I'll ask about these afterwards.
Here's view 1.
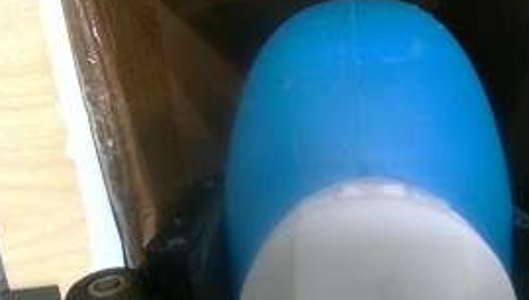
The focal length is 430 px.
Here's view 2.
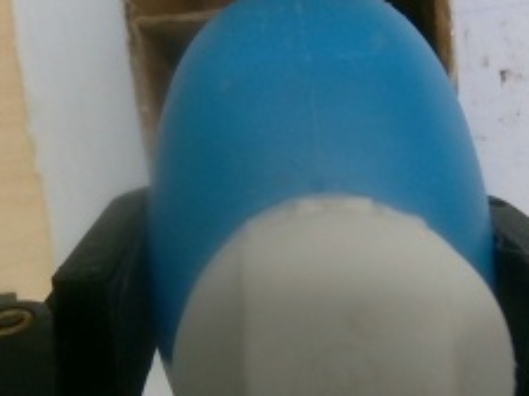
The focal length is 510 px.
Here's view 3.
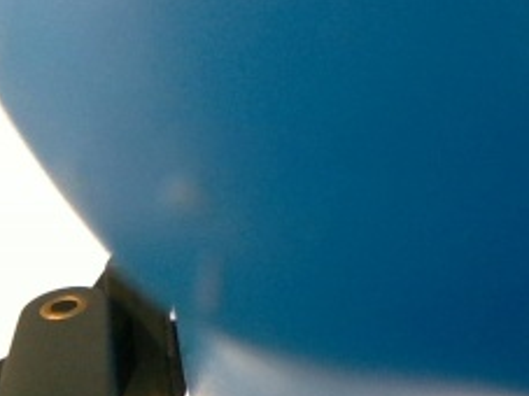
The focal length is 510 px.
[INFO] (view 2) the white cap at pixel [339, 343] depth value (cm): 5.4
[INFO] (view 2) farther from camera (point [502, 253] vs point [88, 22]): point [88, 22]
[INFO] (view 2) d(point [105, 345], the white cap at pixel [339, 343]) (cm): 3.5
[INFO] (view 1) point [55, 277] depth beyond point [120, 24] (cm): 22.0
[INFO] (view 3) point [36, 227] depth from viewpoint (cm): 21.5
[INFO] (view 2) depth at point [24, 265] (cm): 37.5
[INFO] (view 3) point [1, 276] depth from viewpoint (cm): 19.8
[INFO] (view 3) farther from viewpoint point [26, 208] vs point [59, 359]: point [26, 208]
